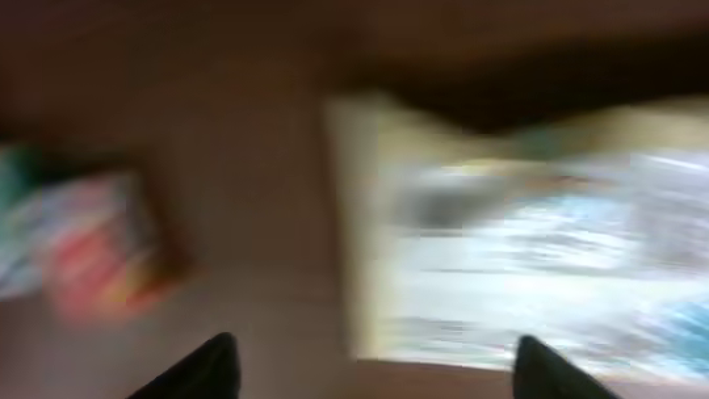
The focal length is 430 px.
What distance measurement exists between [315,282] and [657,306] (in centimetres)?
16.8

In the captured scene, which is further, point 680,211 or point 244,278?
point 244,278

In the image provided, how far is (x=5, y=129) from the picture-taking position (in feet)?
0.867

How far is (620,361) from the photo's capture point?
200mm

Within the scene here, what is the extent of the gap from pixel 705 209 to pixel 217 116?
22.9 centimetres

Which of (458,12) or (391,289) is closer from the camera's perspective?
(458,12)

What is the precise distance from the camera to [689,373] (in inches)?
7.56

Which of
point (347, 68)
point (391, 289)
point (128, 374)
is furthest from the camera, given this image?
point (128, 374)

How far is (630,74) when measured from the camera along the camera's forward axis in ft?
0.540

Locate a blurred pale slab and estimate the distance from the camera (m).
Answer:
(575, 250), 0.191 m

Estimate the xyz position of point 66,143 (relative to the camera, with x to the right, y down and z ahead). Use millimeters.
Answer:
(-168, -33, 255)

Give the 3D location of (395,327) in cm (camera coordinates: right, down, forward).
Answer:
(2.3, 6.9, 23.0)

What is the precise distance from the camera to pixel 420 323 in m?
0.225

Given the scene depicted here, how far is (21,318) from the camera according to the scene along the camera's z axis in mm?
315

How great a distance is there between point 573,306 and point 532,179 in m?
0.066

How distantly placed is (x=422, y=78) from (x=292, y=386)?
0.648 feet

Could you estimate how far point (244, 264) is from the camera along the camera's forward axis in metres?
0.246

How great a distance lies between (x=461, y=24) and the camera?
0.581ft
